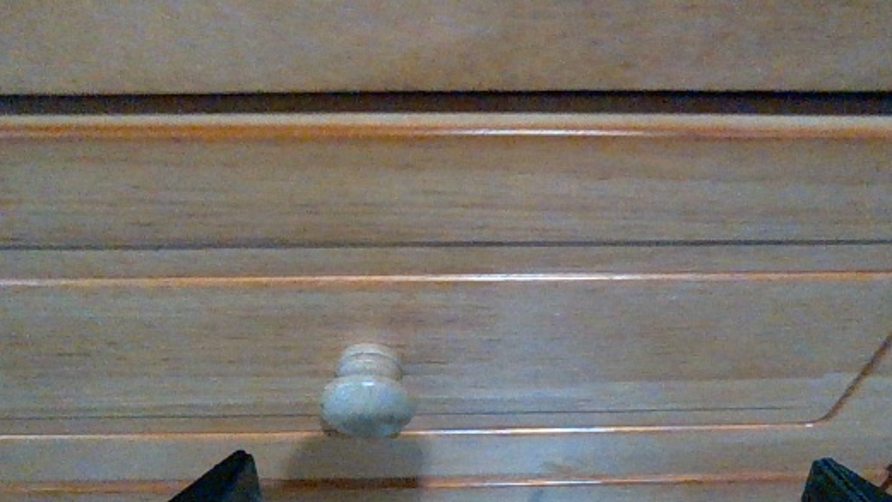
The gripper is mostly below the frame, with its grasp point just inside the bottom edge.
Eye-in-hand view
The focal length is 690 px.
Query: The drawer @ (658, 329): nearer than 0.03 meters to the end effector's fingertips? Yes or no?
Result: No.
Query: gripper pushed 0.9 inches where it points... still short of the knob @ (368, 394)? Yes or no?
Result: Yes.
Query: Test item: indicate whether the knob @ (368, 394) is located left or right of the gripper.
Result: Pretty sure it's left.
